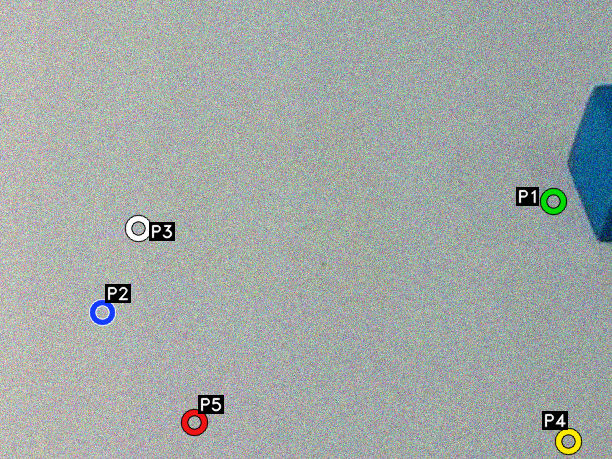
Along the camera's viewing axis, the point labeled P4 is 45.8 cm out.
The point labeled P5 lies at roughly 45.6 cm from the camera.
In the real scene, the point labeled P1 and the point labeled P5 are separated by 20.3 cm, point to point.
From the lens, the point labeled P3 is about 52.3 cm away.
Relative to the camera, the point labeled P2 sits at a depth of 49.1 cm.
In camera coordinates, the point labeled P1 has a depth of 54.4 cm.
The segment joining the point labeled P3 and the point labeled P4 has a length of 20.9 cm.
